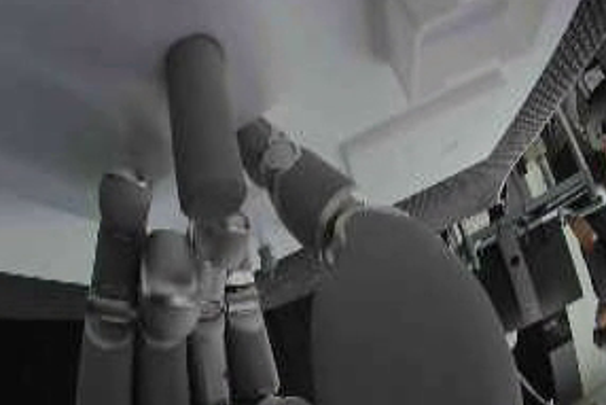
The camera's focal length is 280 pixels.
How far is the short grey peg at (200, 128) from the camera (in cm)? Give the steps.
Actual size ~ 1.4 cm
Edges: (172, 133), (233, 123)
Size in the image = sqrt((233 - 172)**2 + (133 - 123)**2) = 62 px
Distance = focal length * actual size / size in the image = 280 * 1.4 / 62 = 6.3 cm
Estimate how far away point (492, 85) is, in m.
0.130
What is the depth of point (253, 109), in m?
0.105
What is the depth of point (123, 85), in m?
0.070
